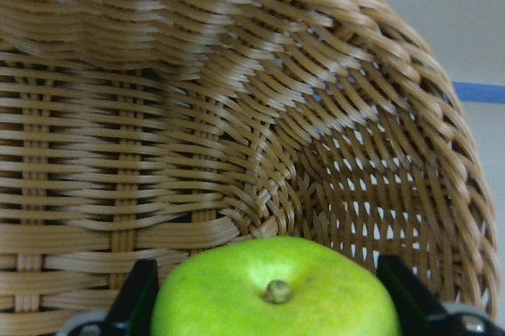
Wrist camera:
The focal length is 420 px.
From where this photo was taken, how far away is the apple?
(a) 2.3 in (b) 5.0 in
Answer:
(b)
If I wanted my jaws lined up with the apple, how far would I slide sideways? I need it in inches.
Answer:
0.1 in to the right
